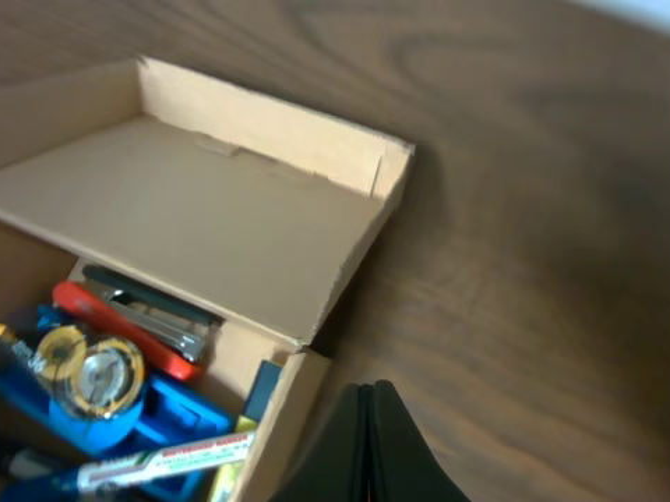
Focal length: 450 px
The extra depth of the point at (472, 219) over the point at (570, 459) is 4.6cm.
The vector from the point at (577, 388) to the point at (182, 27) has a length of 39.0cm.
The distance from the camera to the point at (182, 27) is 36.9cm.
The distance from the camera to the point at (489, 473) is 25.7cm.
